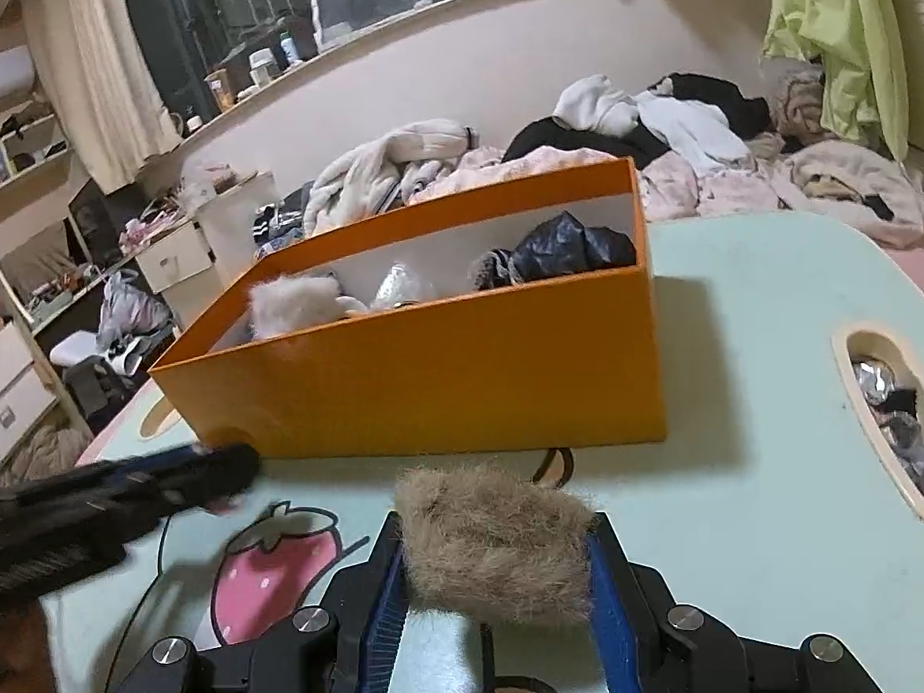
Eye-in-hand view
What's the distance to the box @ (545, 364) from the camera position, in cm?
14.4cm
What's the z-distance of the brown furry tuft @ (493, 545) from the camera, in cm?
9.8cm
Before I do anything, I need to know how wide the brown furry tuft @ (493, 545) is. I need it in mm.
39mm
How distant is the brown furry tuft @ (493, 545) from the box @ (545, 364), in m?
0.064m
